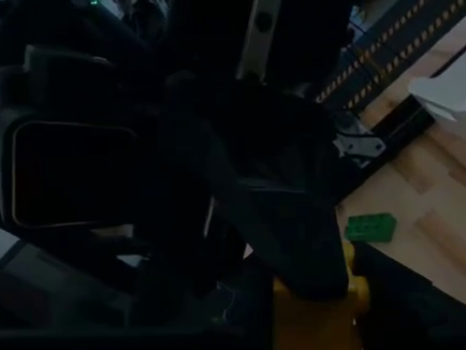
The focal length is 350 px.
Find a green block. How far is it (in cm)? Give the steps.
Location: (370, 229)
Edge pixels: (346, 228), (394, 228)
Size in the image = 394 - 346 = 48 px
Physical size ~ 6.3 cm
Depth = focal length * physical size / size in the image = 350 * 6.3 / 48 = 45.9 cm
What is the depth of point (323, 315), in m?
0.085
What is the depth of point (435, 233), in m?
0.389
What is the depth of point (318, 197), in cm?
10.3
